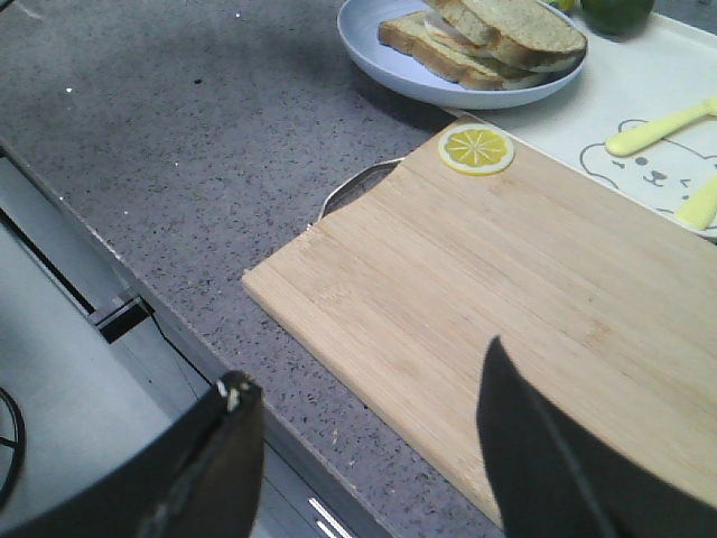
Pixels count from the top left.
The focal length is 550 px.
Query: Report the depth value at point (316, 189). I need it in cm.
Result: 43.1
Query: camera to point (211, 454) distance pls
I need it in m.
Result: 0.084
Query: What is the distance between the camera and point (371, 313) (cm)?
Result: 33.9
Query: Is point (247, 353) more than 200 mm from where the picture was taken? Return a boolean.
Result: True
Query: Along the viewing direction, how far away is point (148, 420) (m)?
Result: 1.239
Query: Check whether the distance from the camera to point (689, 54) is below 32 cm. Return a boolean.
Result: False
